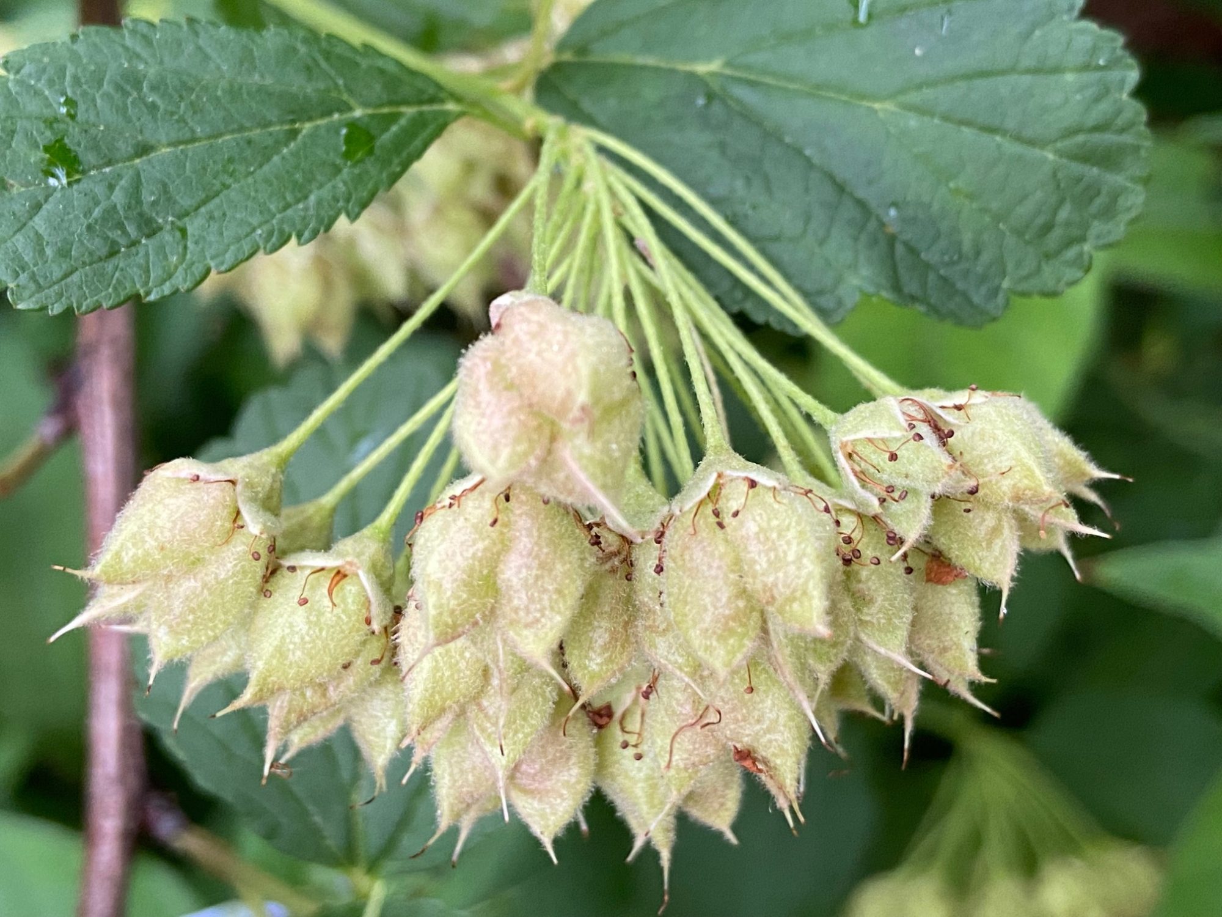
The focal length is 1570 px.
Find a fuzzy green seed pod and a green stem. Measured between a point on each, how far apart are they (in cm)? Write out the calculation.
Fuzzy green seed pod: pixel (966, 475), depth ≈ 7.0 cm
Green stem: pixel (737, 268), depth ≈ 8.0 cm
Offset across the image ≈ 1.4 cm
Depth offset = 8.0 − 7.0 = 1.0 cm
Distance = √(offset across the image² + depth offset²) = √(1.4² + 1.0²) = 1.7 cm
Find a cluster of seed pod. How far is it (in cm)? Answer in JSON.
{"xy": [597, 587], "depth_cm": 7.1}
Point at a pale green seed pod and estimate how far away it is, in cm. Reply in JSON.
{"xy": [188, 552], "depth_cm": 7.2}
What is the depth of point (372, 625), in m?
0.07
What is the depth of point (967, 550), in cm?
7.2
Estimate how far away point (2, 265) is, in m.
0.07
